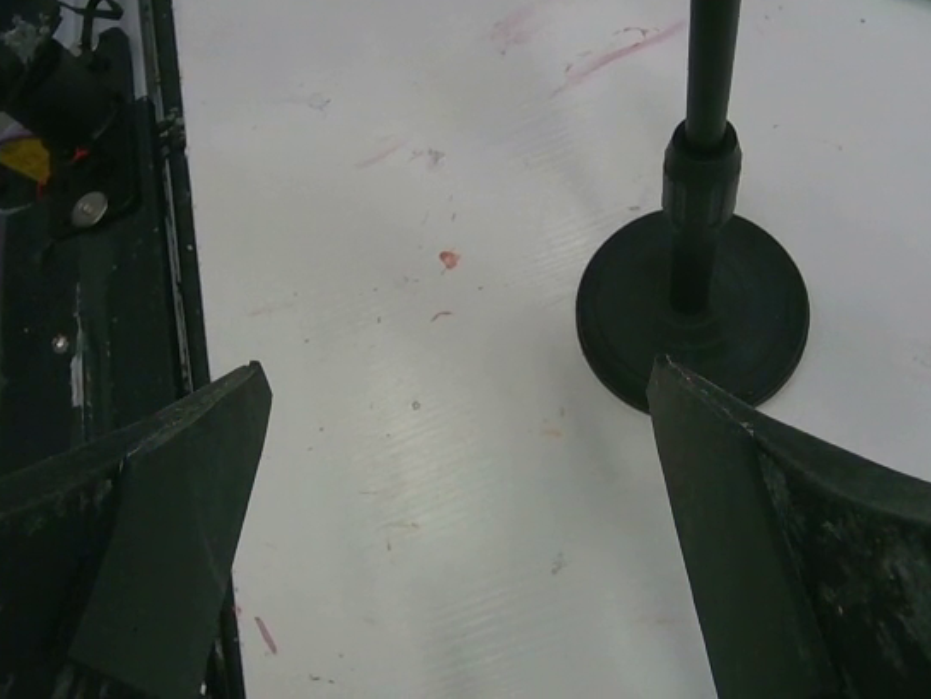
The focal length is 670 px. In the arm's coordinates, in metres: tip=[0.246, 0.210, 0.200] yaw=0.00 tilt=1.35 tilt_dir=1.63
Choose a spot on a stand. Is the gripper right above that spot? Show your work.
Stand: at (694, 287)
Spot straight below the gripper: (568, 511)
Error right in the picture ≈ 0.067 m
Error up in the picture ≈ 0.084 m
Picture right, in the arm's axes = (cos(yaw), sin(yaw)) = (cos(0.00), sin(0.00)) = (1.000, 0.000)
Picture up, in the arm's axes = (-sin(yaw), cos(yaw)) = (0.000, 1.000)
Move = error right · picture right + error up · picture up = 0.067 · (1.000, 0.000) + 0.084 · (0.000, 1.000) = (0.067, 0.084) m
New position = tip + move = (0.246, 0.210) + (0.067, 0.084) = (0.313, 0.294) m
Distance to move = √(0.067² + 0.084²) = 0.107 m
Lined up (within 0.02 m)? 0.107 ≥ 0.02, so no
